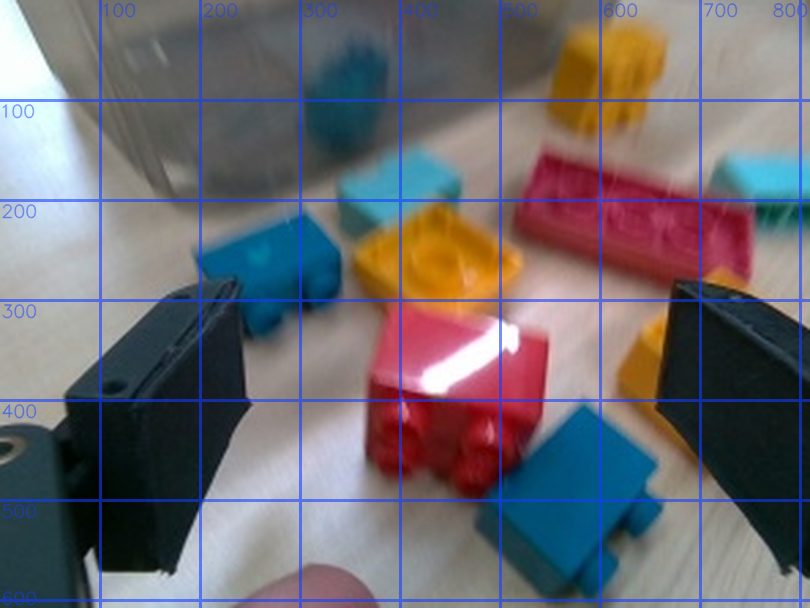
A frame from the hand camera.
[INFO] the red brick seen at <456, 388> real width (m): 0.032
